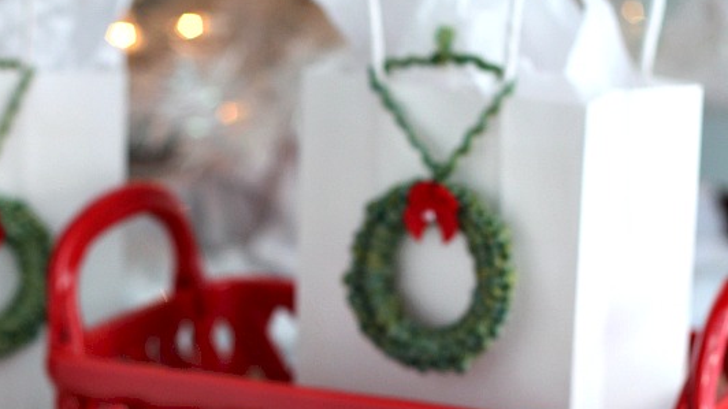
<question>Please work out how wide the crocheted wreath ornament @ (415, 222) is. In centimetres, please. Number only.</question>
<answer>6.5</answer>
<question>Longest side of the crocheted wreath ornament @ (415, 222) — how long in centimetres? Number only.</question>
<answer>14.2</answer>
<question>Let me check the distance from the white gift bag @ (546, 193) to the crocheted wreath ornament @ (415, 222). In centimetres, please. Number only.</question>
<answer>6.0</answer>
